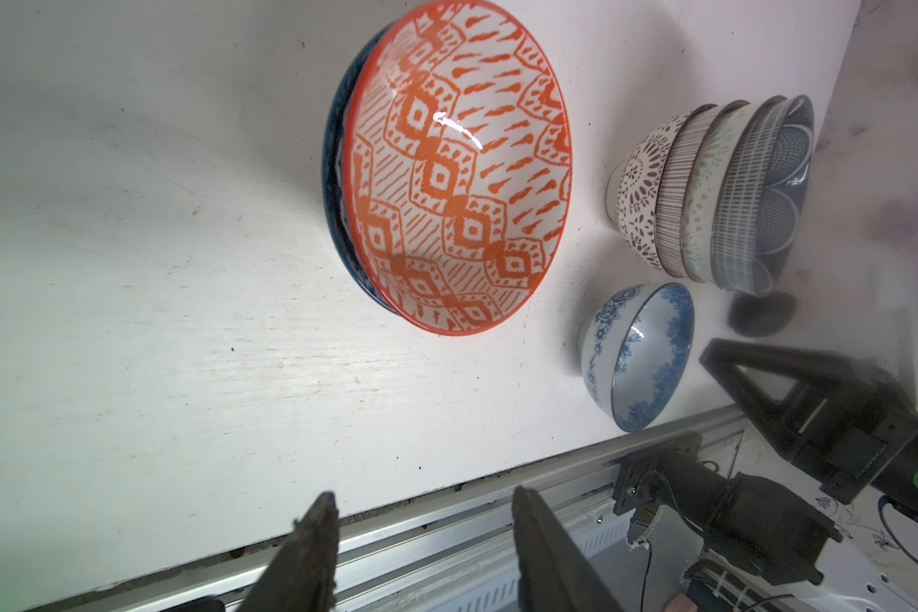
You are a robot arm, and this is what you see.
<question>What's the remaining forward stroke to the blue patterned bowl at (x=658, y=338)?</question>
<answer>0.229 metres</answer>
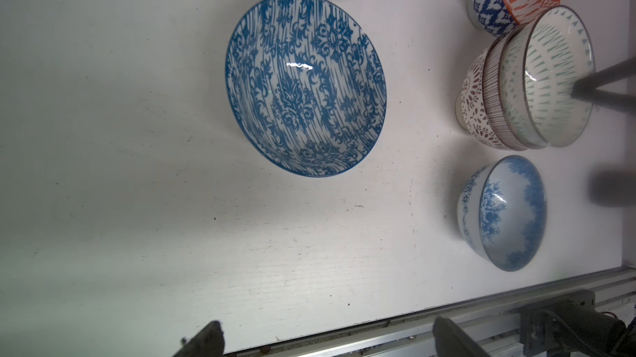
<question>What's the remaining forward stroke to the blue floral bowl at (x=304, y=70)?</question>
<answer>0.167 metres</answer>
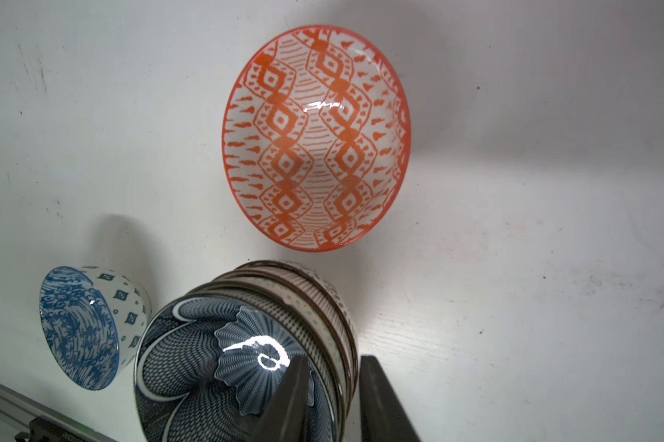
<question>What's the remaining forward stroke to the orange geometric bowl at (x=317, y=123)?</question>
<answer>0.139 metres</answer>
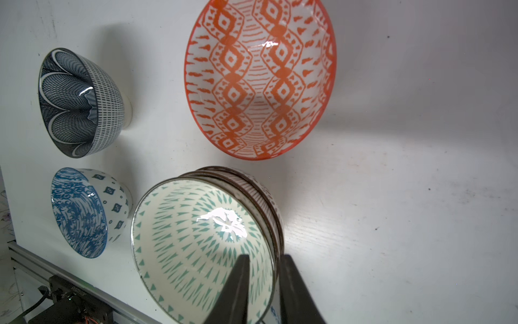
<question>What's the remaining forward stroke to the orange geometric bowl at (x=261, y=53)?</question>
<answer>0.128 metres</answer>
